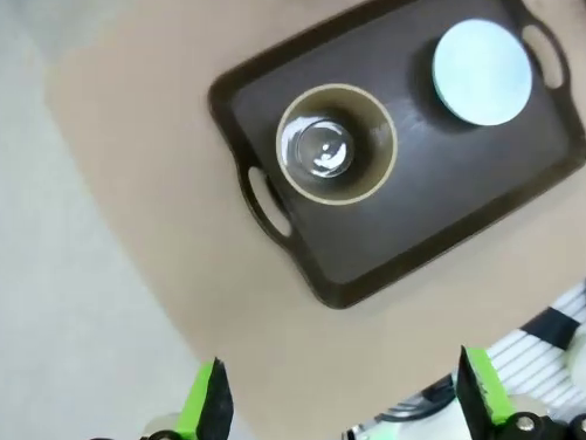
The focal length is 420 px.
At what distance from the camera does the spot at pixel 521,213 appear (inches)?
18.5 inches
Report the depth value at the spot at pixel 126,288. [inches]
54.4 inches
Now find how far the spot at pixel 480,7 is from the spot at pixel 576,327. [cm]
57.5 centimetres
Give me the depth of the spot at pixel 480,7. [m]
0.435 metres
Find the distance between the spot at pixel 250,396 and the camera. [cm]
49.9 centimetres
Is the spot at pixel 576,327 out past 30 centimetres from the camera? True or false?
true
